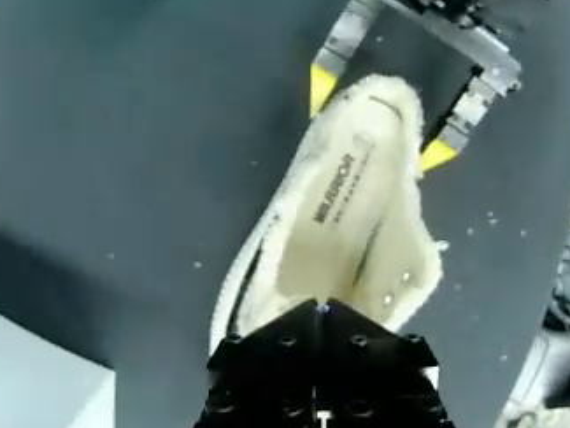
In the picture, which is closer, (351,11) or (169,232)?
(351,11)

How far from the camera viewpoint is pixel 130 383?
0.28 meters

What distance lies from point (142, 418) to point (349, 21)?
0.36 m

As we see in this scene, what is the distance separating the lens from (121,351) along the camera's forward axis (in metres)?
0.28

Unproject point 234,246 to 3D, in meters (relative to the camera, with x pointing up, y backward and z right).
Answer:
(-0.025, -0.278, -0.038)

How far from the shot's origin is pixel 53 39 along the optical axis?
253 millimetres

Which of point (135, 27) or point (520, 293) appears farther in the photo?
point (520, 293)

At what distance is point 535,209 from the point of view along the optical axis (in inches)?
11.68

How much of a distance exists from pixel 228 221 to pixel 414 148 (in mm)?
144

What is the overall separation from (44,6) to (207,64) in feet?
0.59

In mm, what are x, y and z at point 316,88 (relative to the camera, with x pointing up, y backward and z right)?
(84, -238, 20)

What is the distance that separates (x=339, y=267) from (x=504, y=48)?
7.49 inches

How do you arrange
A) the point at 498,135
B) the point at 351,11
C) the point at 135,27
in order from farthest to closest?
1. the point at 498,135
2. the point at 135,27
3. the point at 351,11

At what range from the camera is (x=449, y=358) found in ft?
0.98

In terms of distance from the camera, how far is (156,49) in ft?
0.86

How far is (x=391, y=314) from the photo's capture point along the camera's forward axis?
0.19m

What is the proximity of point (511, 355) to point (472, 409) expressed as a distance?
0.07 meters

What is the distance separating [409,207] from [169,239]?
176 mm

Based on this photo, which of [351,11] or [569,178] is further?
[569,178]

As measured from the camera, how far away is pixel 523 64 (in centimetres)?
28.6

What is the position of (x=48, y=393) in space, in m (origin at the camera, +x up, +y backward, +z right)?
(-0.144, -0.220, -0.185)

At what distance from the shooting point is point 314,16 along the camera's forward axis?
0.27 metres

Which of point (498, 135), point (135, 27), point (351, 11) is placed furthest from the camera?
point (498, 135)
